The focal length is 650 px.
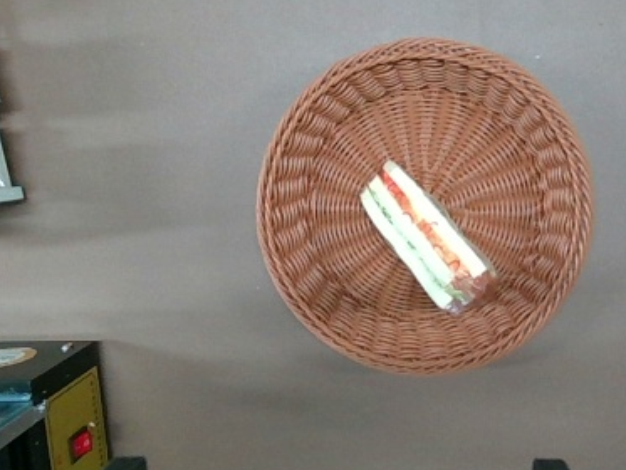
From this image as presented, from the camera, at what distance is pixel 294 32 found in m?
0.613

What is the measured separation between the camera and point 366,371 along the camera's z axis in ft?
2.127

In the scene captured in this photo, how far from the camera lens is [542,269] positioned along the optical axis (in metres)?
0.572

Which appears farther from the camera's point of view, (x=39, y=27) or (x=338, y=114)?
(x=39, y=27)

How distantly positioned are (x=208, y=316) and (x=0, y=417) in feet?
0.647

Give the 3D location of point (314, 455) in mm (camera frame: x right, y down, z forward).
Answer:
(3, 229, 671)

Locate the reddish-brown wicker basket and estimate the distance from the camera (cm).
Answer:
[499,160], 58.2 cm

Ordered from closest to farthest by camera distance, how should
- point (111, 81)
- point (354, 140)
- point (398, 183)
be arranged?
point (398, 183) < point (354, 140) < point (111, 81)

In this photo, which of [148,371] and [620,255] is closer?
[620,255]

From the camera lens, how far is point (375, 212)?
0.572 m

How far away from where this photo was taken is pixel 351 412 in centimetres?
65.7

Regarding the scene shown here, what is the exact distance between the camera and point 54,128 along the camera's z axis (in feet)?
2.188

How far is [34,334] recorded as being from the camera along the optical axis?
703 mm

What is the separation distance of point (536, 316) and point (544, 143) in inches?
6.00

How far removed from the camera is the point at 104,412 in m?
0.701

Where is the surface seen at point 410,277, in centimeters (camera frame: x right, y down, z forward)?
(9.4, 4.1, 61.4)

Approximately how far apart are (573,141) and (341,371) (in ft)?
1.028

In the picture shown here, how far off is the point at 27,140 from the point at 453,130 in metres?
0.412
